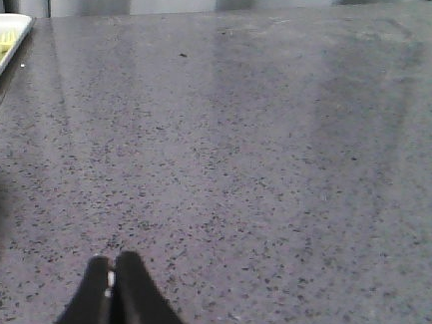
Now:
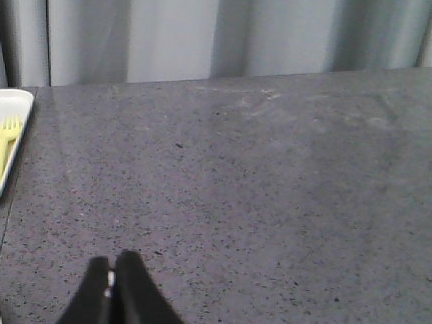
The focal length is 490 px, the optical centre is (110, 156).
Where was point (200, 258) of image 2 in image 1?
[204, 131]
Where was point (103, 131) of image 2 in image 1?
[103, 46]
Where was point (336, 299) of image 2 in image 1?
[353, 158]
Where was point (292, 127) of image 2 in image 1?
[302, 41]
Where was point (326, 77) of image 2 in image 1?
[335, 8]
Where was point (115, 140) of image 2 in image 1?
[115, 52]
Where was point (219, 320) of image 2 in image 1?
[226, 174]
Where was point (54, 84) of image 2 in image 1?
[53, 15]
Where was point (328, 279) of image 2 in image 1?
[344, 144]
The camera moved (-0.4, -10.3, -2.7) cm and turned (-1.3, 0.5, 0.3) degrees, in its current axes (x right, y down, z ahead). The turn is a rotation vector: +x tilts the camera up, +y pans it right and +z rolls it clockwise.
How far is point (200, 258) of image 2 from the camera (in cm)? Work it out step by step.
Same point in image 1: (204, 131)
Lens distortion: small
With the camera's turn undone = (204, 131) rotated by (1.3, -0.5, -0.3) degrees = (200, 119)
Parallax in y = 119 - 258 = -139 px
Pixels from centre = 119 - 156 = -37 px
Depth = (focal length × move down - pixels from centre × move ahead) / parallax = (490 × (-10.3) - (-37) × (-2.7)) / (-139) = (-5047 - 99.9) / (-139) = -5146.9 / (-139) = 37.0 cm
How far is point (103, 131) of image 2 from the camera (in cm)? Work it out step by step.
Same point in image 1: (103, 46)
Lens distortion: small
With the camera's turn undone = (103, 46) rotated by (1.3, -0.5, -0.3) degrees = (98, 34)
Parallax in y = 34 - 131 = -97 px
Pixels from centre = 34 - 156 = -122 px
Depth = (focal length × move down - pixels from centre × move ahead) / parallax = (490 × (-10.3) - (-122) × (-2.7)) / (-97) = (-5047 - 329.4) / (-97) = -5376.4 / (-97) = 55.4 cm
